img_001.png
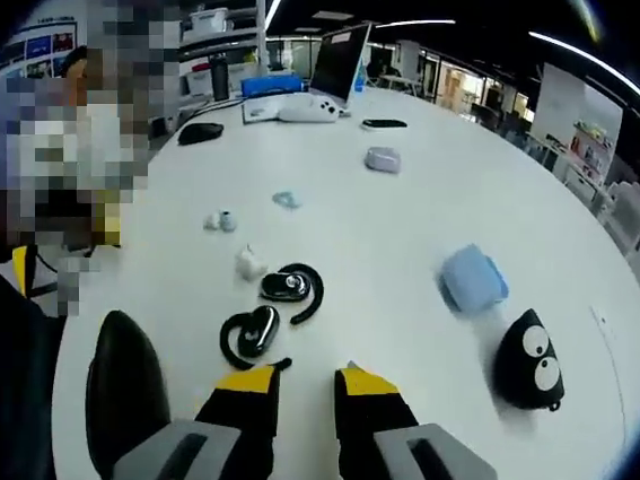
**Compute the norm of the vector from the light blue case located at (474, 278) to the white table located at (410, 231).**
8.5 cm

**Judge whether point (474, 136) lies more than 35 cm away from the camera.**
yes

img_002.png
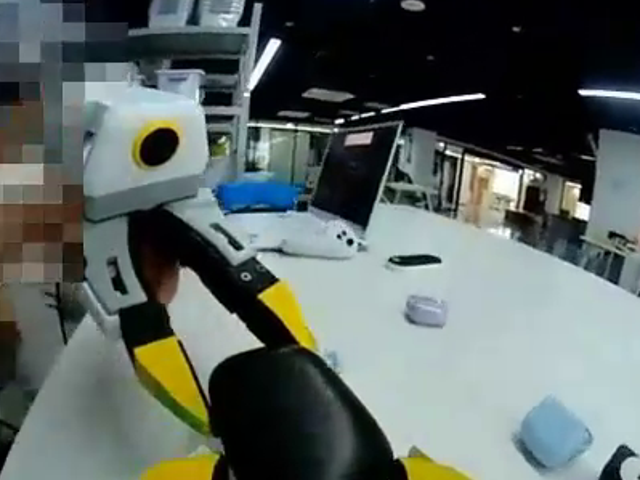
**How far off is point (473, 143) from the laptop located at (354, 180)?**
570.9 cm

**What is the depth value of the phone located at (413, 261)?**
56.8 cm

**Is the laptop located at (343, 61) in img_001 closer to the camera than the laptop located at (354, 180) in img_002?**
yes

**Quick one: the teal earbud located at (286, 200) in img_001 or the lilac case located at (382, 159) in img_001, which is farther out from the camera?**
the lilac case

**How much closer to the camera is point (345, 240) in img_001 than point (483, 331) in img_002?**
14.9 cm

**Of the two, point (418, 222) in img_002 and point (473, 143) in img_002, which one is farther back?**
point (473, 143) in img_002

